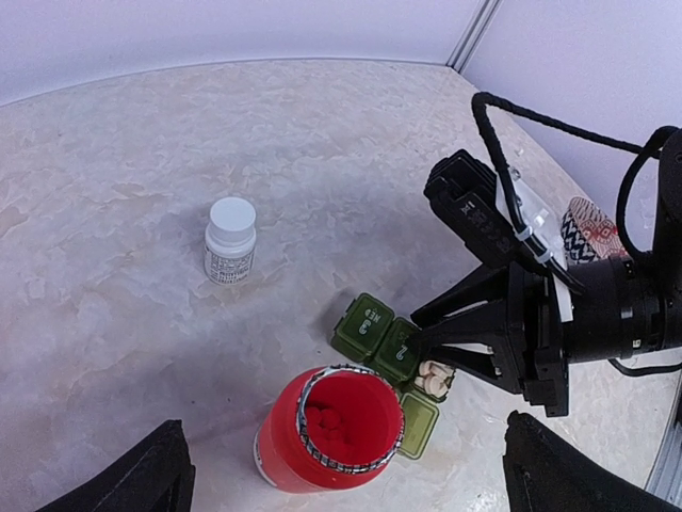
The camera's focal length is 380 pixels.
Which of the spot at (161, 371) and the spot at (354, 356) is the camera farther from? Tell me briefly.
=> My answer is the spot at (354, 356).
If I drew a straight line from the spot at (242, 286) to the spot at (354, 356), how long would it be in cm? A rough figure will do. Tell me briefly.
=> Straight line: 9 cm.
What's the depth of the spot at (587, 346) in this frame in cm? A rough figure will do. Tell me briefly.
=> About 16 cm from the camera.
